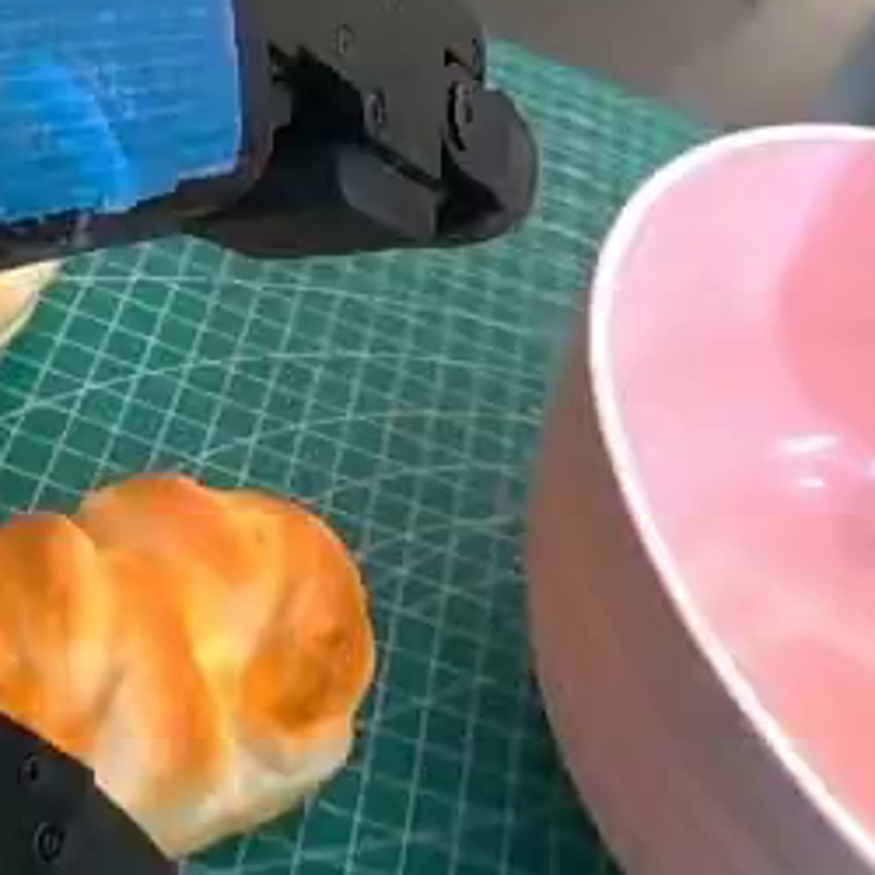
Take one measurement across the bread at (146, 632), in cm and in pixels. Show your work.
Actual size ≈ 6.3 cm
Edges: (116, 483), (192, 853)
Apparent size = √((192 − 116)² + (853 − 483)²) = 378 px
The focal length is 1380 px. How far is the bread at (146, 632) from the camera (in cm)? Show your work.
Depth = focal length × actual size / apparent size = 1380 × 6.3 / 378 = 23.0 cm
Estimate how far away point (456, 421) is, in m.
0.322
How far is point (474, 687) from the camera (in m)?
0.276
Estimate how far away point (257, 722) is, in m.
0.221
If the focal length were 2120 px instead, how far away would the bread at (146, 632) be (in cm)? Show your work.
Depth = focal length × actual size / apparent size = 2120 × 6.3 / 378 = 35.3 cm
